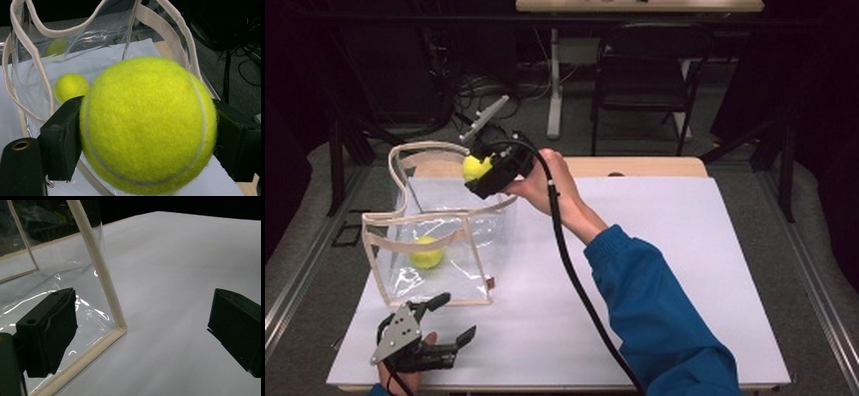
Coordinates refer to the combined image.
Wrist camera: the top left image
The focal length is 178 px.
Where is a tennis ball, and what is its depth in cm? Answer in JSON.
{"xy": [149, 124], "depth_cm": 6.9}
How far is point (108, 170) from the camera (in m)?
0.07
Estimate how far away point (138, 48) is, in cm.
47.5
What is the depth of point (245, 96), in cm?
134.9
